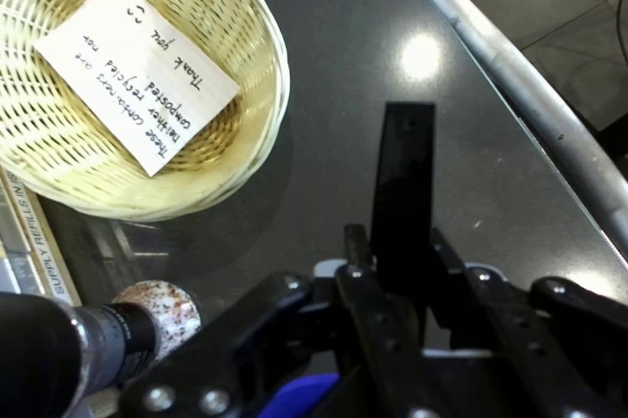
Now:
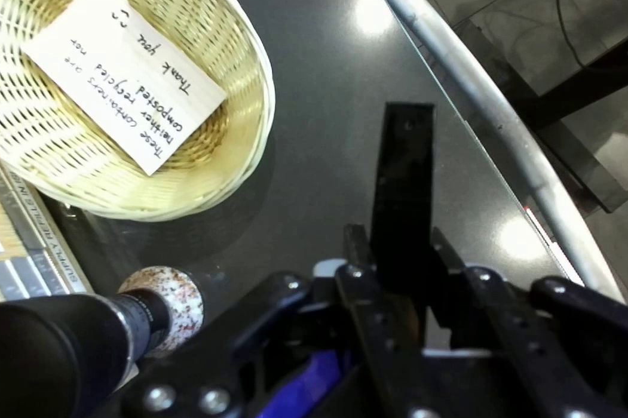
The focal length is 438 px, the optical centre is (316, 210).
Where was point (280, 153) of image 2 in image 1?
[298, 156]
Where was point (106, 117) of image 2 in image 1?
[112, 115]
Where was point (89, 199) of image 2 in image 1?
[77, 195]
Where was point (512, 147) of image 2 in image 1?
[576, 160]
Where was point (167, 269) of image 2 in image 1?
[163, 284]
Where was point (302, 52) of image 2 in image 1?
[327, 45]
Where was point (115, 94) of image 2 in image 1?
[124, 90]
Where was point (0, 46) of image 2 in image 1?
[12, 43]
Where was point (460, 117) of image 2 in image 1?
[512, 114]
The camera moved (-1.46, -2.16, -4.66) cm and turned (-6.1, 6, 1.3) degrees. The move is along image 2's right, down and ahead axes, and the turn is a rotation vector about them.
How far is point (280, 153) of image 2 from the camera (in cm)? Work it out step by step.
Match in image 1: (298, 156)
Lens distortion: small
Without the rotation = (298, 156) rotated by (6.1, -6, -1.3) degrees = (249, 108)
Parallax in y = 108 − 153 = -45 px
Pixels from centre = 108 − 210 = -102 px
Depth = (focal length × move down − pixels from centre × move ahead) / parallax = (438 × (-2.16) − (-102) × (-4.66)) / (-45) = (-946.08 − 475.32) / (-45) = -1421.4 / (-45) = 31.6 cm
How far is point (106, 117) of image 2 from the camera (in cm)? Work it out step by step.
Match in image 1: (112, 115)
Lens distortion: small
Without the rotation = (112, 115) rotated by (6.1, -6, -1.3) degrees = (43, 63)
Parallax in x = 43 − 106 = -63 px
Pixels from centre = 43 − 316 = -273 px
Depth = (focal length × move right − pixels from centre × move ahead) / parallax = (438 × (-1.46) − (-273) × (-4.66)) / (-63) = (-639.48 − 1272.18) / (-63) = -1911.66 / (-63) = 30.3 cm
